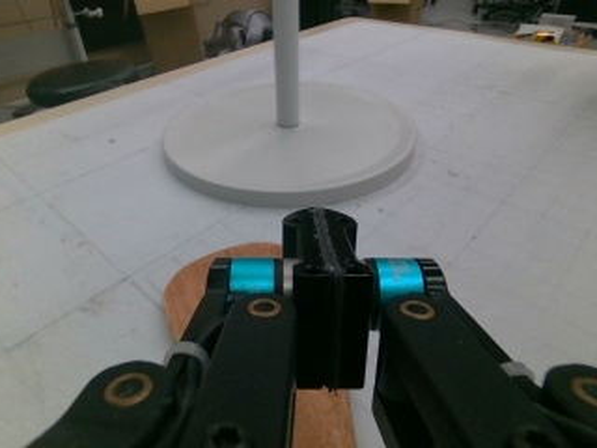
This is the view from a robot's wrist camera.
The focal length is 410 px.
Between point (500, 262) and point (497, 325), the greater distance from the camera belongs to point (500, 262).
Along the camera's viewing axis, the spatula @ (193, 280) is 20.3cm out.
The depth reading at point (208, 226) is 25.1cm.
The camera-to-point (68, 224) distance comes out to 25.1cm.
